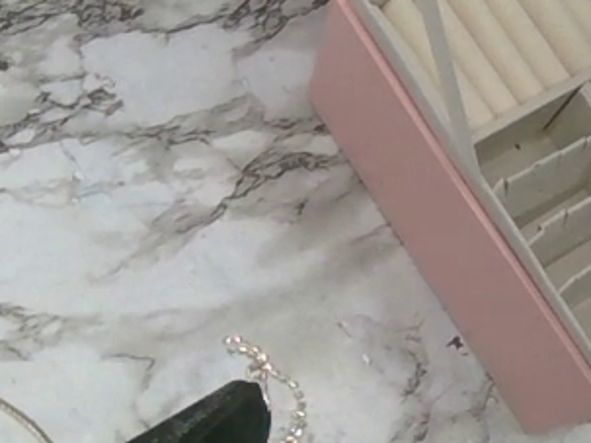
At what distance from the camera does the surface at (205, 213) appear? No need to be exact.
roughly 352 mm
Measured from the camera, is the surface at (211, 120) farther than the surface at (355, 18)?
yes
Please tell me the depth of the surface at (445, 217) as seen from the camera. No need to be exact.
roughly 305 mm
